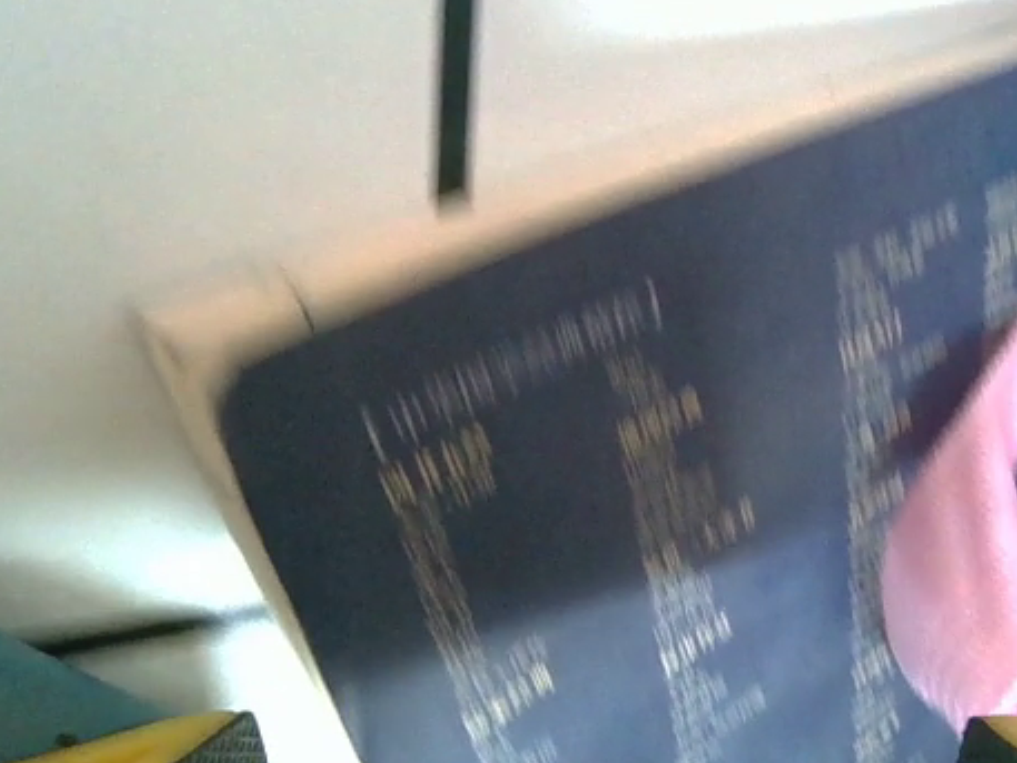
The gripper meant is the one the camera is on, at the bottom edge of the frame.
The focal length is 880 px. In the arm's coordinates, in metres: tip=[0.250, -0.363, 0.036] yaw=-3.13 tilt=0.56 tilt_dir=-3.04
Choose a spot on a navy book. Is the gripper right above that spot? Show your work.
Navy book: pixel (570, 492)
Where the gripper would land: (551, 693)
Error right in the image ≈ 0.003 m
Error up in the image ≈ 0.025 m
Image right, in the arm's axes = (cos(yaw), sin(yaw)) = (cos(-3.13), sin(-3.13)) = (-1.000, -0.012)
Image up, in the arm's axes = (-sin(yaw), cos(yaw)) = (0.012, -1.000)
Move = error right × image right + error up × image up = 0.003 × (-1.000, -0.012) + 0.025 × (0.012, -1.000) = (-0.003, -0.025) m
Target = tip + move = (0.250, -0.363) + (-0.003, -0.025) = (0.247, -0.388) m
Length of the move = √((-0.003)² + (-0.025)²) = 0.025 m
Lined up (within 0.02 m)? 0.025 ≥ 0.02, so no
